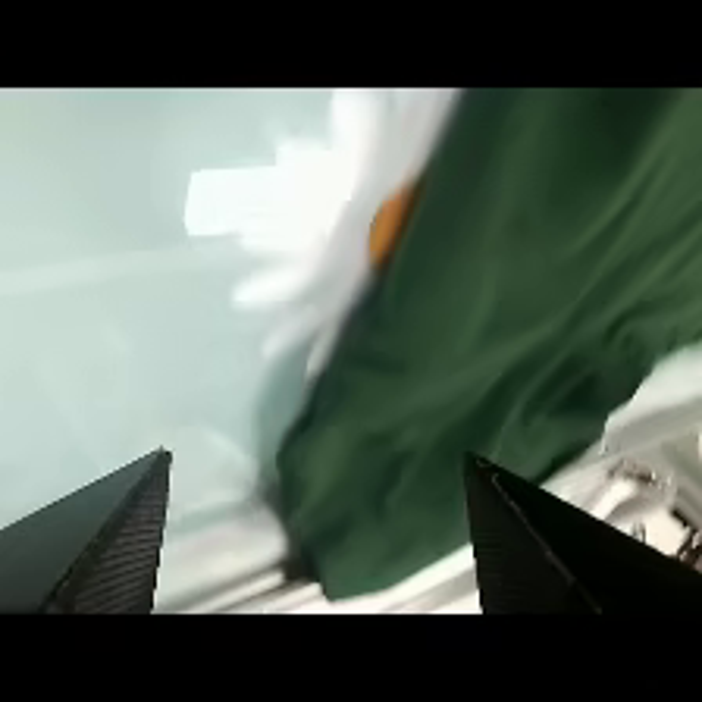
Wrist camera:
**Question:** Give me the depth of the surface at 117,402. (in mm) Just the number.
**Answer:** 208

**Question:** Tell me if the surface at 95,133 is beyond 90 mm from the camera. Yes or no?
**Answer:** Yes

**Question:** In this image, which is closer: the surface at 261,349 or the surface at 164,584?
**Answer:** surface at 261,349

**Question:** Measure how much further back the surface at 471,299 is relative to the surface at 408,158. (in mm) Just the number.
**Answer:** 48

**Question:** please estimate depth for the surface at 246,437
(in mm) Just the number.
**Answer:** 252

**Question:** Checking: how far is the surface at 471,299 from the surface at 408,158 (mm)? Just the number.
**Answer:** 65

**Question:** Any idea how far the surface at 246,437 is from the surface at 117,402 (mm)? Just the number.
**Answer:** 55

